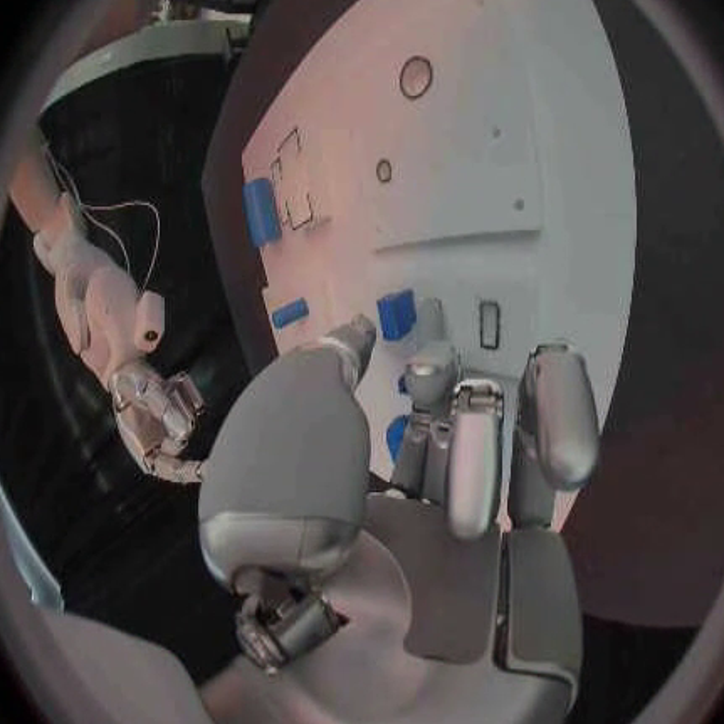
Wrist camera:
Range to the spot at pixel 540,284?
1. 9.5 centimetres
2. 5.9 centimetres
1
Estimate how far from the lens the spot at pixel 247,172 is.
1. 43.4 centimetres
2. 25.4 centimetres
2
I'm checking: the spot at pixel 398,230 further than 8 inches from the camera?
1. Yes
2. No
2
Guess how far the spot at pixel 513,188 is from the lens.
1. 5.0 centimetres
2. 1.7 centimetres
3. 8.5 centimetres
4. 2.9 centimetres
3
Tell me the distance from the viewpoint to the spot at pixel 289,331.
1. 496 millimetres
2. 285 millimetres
2
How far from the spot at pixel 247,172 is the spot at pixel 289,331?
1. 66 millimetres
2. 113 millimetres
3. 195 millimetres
3
